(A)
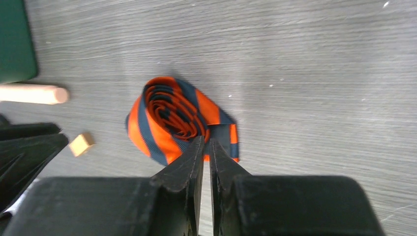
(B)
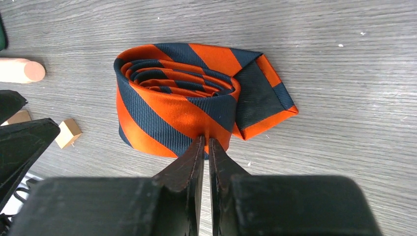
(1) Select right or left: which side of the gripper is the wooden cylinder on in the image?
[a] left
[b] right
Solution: a
